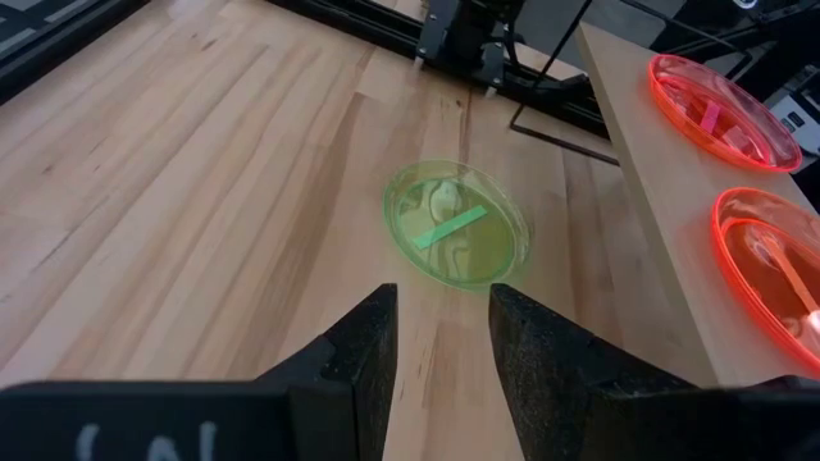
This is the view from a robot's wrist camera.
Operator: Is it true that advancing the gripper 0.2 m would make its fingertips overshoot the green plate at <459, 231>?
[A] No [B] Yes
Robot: A
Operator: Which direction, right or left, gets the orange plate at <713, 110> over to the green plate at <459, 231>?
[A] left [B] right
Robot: A
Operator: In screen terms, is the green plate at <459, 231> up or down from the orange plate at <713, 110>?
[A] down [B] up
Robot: A
